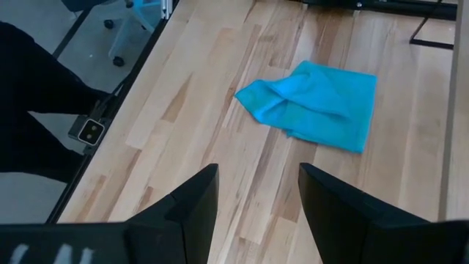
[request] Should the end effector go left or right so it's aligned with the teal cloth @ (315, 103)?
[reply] right
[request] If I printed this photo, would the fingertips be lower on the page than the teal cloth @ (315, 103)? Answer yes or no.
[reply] yes
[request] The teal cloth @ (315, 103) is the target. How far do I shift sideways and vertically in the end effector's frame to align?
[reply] right by 12.1 cm / down by 4.3 cm
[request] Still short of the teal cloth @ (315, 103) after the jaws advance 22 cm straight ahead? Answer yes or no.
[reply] yes
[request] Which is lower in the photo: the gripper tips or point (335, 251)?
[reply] point (335, 251)
